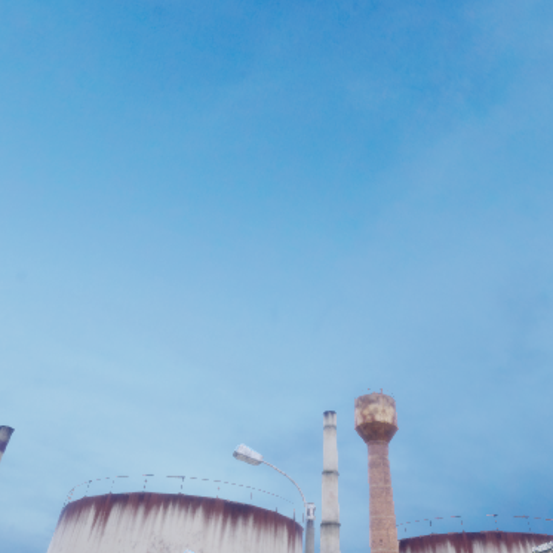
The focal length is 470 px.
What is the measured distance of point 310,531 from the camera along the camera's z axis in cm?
1421

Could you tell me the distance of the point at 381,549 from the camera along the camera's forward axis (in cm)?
7422

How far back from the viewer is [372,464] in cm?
8187

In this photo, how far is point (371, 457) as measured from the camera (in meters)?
82.8
